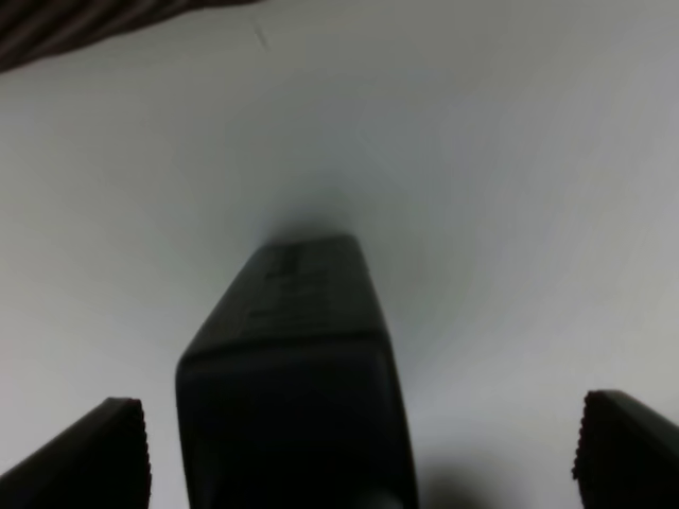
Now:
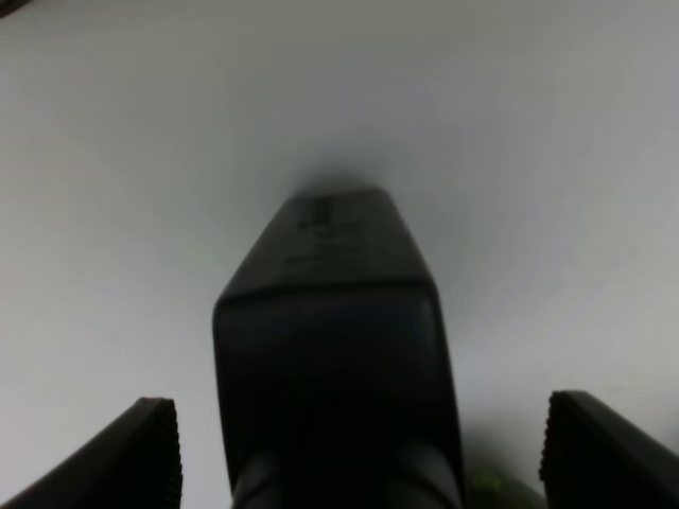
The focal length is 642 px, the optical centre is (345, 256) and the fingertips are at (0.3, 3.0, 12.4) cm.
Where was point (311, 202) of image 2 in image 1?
[281, 250]
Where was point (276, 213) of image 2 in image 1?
[246, 262]
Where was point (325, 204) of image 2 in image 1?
[294, 252]
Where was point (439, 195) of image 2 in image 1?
[409, 240]
